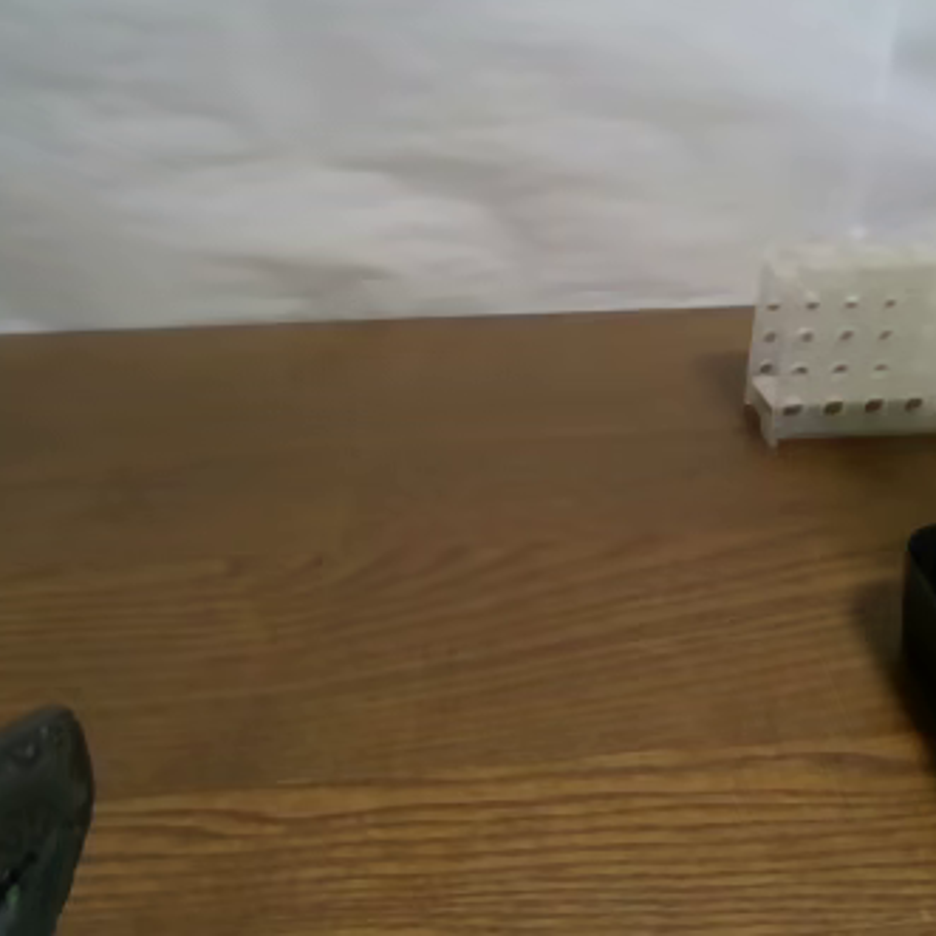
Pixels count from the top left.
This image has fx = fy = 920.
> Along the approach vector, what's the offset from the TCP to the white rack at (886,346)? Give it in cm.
approximately 38.1 centimeters
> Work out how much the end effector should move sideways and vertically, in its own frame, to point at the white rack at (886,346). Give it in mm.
160 millimeters right; 99 millimeters down
